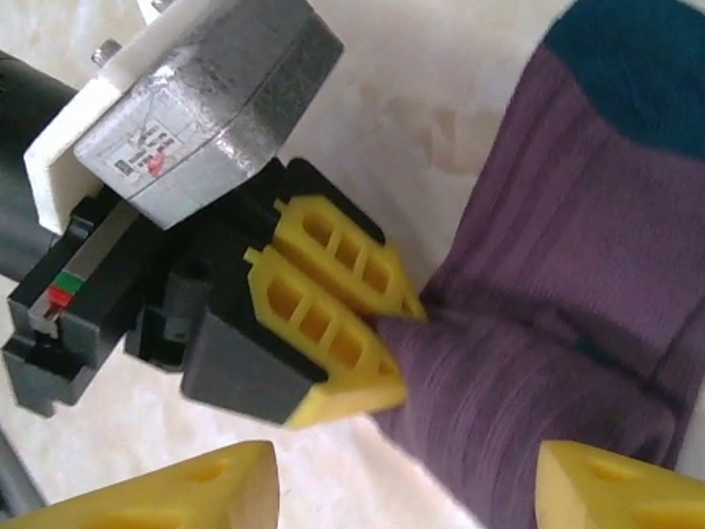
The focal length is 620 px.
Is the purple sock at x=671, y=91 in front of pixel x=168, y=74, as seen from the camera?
Nope.
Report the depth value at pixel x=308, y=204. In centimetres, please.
18.0 centimetres.
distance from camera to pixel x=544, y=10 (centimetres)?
19.6 centimetres.
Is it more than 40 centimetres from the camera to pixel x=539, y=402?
Nope.
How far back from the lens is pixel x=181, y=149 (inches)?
4.5 inches.
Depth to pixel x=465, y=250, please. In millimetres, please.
205 millimetres.
